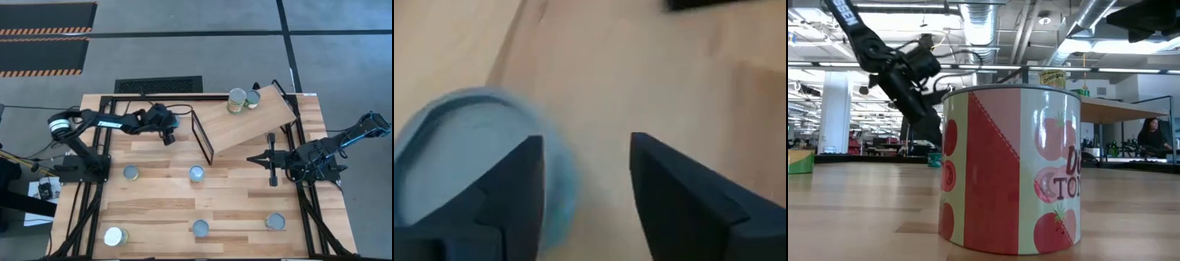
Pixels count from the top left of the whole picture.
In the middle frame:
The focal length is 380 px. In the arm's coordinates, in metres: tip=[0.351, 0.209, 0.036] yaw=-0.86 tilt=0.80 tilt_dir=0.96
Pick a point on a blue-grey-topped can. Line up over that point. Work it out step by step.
Blue-grey-topped can: pixel (458, 167)
Spot straight below the gripper: (604, 179)
Gap right in the picture ≈ -0.050 m
Gap up in the picture ≈ 0.001 m
Picture right, in the arm's axes = (cos(yaw), sin(yaw)) = (cos(-0.86), sin(-0.86)) = (0.652, -0.758)
Picture up, in the arm's axes = (-sin(yaw), cos(yaw)) = (0.758, 0.652)
Move = gap right * picture right + gap up * picture up = -0.050 * (0.652, -0.758) + 0.001 * (0.758, 0.652) = (-0.032, 0.039) m
New position = tip + move = (0.351, 0.209) + (-0.032, 0.039) = (0.319, 0.248) m
Distance to move = sqrt((-0.032)^2 + 0.039^2) = 0.050 m
Lined up to begin with (within 0.02 m)? 0.050 >= 0.02, so no
